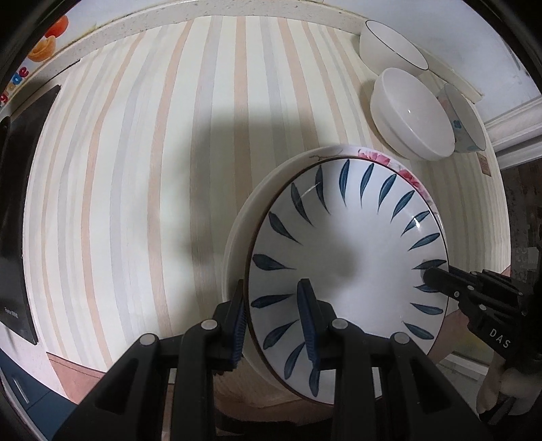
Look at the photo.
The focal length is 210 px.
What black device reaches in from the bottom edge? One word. Gripper
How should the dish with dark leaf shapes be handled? Grip its rim gently
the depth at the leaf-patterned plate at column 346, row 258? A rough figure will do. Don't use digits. seventeen centimetres
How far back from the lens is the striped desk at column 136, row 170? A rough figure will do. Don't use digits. fifteen centimetres
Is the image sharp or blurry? Mostly sharp
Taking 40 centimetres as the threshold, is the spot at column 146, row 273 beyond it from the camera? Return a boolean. false
